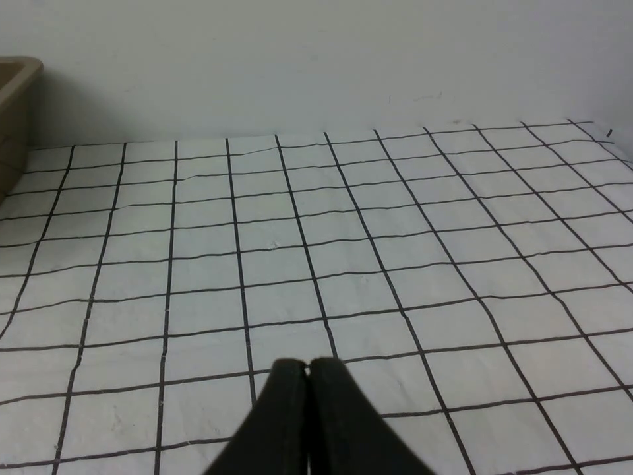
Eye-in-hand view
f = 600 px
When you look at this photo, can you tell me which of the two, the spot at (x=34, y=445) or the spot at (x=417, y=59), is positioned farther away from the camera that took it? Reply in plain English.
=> Given the spot at (x=34, y=445) and the spot at (x=417, y=59), the farther one from the lens is the spot at (x=417, y=59).
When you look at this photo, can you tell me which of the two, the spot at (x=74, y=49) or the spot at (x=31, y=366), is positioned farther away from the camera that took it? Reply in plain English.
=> Given the spot at (x=74, y=49) and the spot at (x=31, y=366), the farther one from the lens is the spot at (x=74, y=49).
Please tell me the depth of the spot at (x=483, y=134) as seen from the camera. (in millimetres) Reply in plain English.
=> The image puts the spot at (x=483, y=134) at a depth of 595 millimeters.
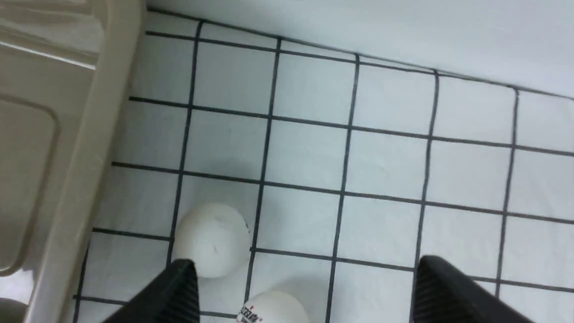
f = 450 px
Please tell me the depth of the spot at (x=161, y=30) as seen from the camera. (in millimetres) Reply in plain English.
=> The image puts the spot at (x=161, y=30) at a depth of 271 millimeters.
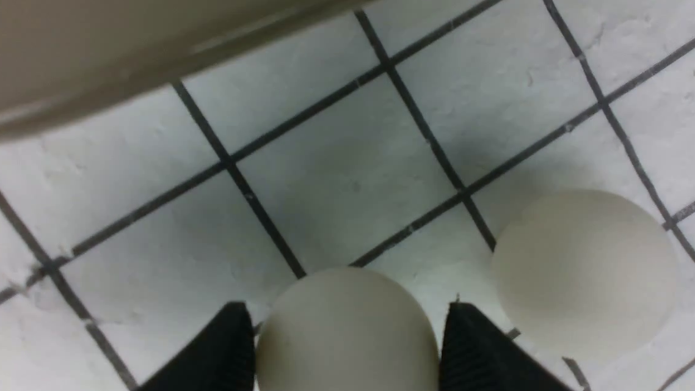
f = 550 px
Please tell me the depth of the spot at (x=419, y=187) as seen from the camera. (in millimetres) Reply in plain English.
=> The image puts the spot at (x=419, y=187) at a depth of 137 millimeters.
